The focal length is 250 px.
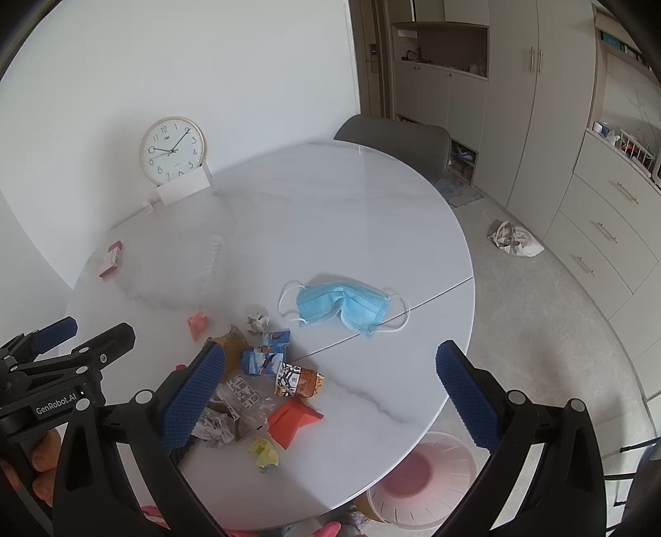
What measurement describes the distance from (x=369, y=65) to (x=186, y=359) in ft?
9.801

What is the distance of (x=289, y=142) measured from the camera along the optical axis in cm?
90.0

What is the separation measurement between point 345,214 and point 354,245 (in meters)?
0.106

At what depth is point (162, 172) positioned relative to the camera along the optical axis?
0.712 m

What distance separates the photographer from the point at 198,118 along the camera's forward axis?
675 millimetres

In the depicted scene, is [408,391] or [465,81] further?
[465,81]

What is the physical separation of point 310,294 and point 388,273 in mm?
150

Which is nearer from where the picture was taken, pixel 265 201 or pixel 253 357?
pixel 253 357

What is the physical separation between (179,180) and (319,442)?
86.3cm

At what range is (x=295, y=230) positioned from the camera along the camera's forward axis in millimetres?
576

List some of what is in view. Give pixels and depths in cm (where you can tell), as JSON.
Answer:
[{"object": "white bin", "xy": [426, 481]}, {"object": "round table", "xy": [331, 207], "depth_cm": 61.6}]

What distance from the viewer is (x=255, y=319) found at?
408 mm

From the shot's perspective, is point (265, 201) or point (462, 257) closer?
point (462, 257)

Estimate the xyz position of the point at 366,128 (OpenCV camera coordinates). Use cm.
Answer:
(14.2, -55.4, 86.3)

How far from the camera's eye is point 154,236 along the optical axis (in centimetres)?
66.2

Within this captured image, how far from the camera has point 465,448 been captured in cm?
40.4

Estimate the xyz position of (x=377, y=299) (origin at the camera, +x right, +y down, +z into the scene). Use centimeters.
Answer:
(8.0, 4.5, 41.6)

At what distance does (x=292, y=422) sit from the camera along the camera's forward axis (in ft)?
0.958
